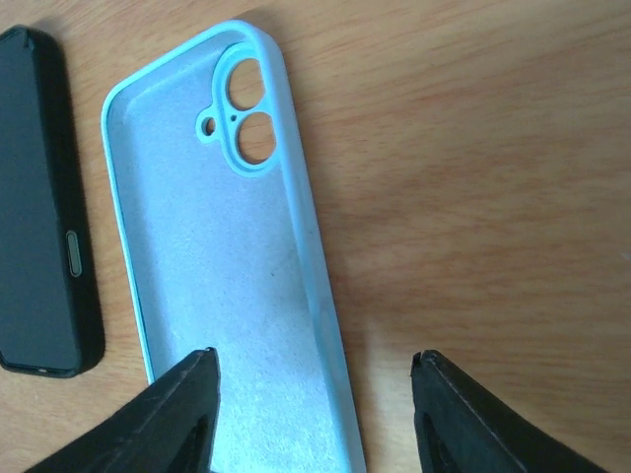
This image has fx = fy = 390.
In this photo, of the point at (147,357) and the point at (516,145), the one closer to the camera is the point at (516,145).
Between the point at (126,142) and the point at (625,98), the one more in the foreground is the point at (625,98).
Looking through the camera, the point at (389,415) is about 4.4 inches away.
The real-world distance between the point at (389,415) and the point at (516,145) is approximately 3.2 inches.
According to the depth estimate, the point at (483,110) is 3.7 inches from the camera.
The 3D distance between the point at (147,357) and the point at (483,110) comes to 5.4 inches.
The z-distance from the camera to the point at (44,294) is 6.6 inches.
